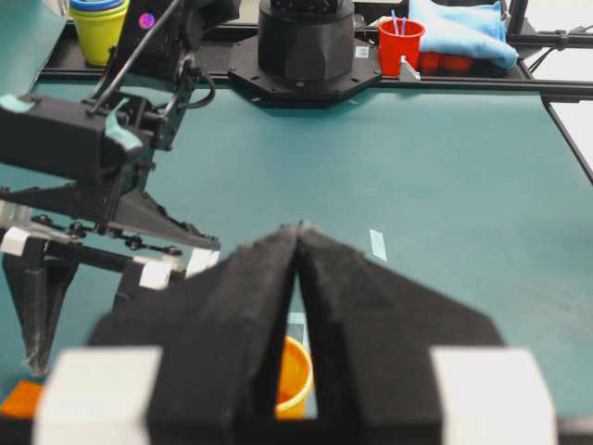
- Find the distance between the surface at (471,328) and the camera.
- 63mm
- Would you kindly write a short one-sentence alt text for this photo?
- A black robotic arm reaches over a green tabletop with colourful containers around it, seen from a gripper's camera.
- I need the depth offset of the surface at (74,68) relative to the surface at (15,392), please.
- 434mm
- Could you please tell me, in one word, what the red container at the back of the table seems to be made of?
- Plastic
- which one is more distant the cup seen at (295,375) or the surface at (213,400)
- The cup seen at (295,375)
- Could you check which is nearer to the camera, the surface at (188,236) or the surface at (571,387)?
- The surface at (188,236)
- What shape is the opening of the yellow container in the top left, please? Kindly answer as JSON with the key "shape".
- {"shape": "round"}
